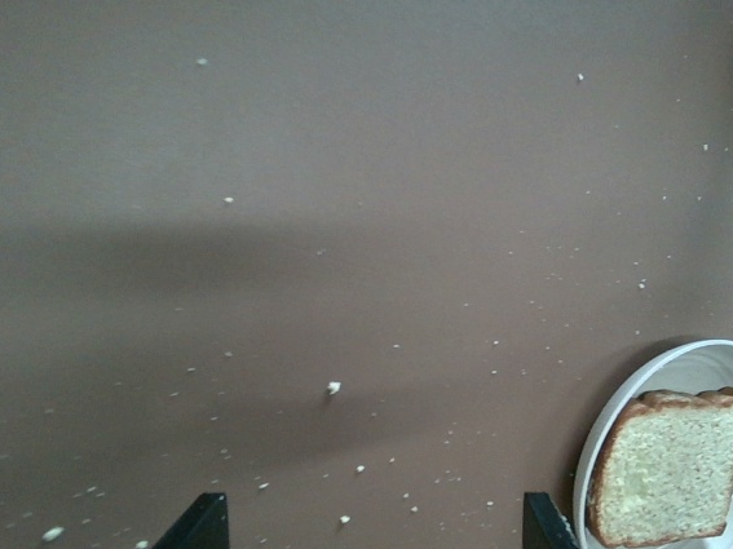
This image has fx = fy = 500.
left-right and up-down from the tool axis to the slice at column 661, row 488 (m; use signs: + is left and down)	(-0.19, 0.08)
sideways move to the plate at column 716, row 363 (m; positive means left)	-0.24
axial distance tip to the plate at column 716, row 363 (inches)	8
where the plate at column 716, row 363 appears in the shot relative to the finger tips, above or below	above
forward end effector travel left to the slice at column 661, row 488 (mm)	177
